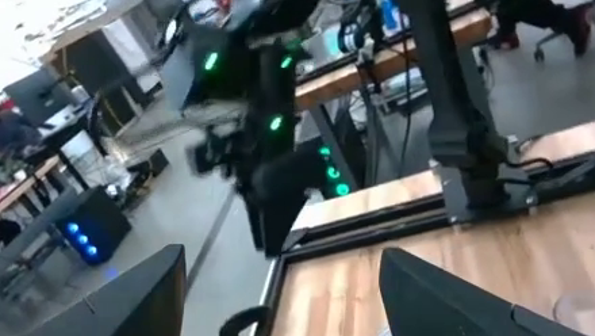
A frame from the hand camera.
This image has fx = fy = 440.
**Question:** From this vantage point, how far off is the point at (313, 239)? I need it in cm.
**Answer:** Roughly 87.0 cm.

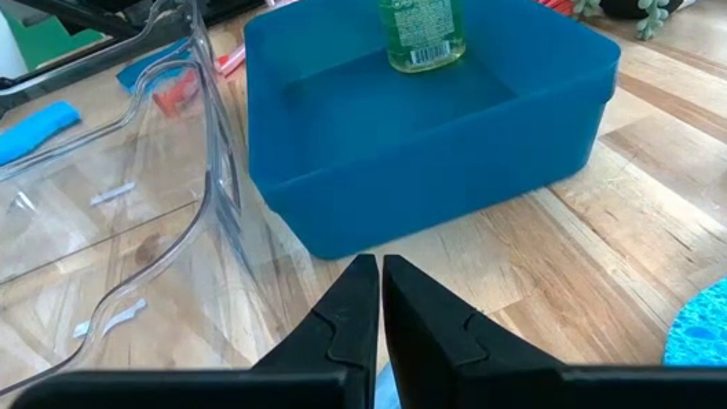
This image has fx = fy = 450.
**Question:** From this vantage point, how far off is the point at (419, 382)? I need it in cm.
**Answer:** Roughly 7.4 cm.

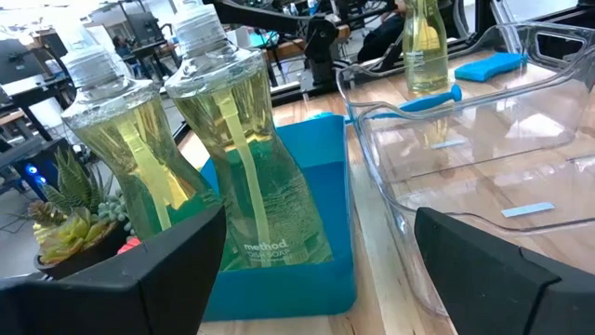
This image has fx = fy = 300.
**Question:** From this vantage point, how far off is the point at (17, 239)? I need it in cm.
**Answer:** Roughly 262.1 cm.

